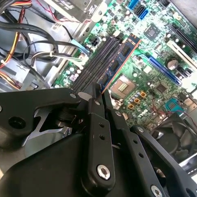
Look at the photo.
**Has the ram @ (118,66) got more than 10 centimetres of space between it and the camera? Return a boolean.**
True

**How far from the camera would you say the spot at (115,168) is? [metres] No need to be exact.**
0.08 metres.

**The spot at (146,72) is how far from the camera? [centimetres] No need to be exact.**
33 centimetres.

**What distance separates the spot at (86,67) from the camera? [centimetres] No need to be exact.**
31 centimetres.

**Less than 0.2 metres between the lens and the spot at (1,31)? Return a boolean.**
False

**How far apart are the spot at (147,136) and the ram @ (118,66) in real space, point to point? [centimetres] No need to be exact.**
7 centimetres.

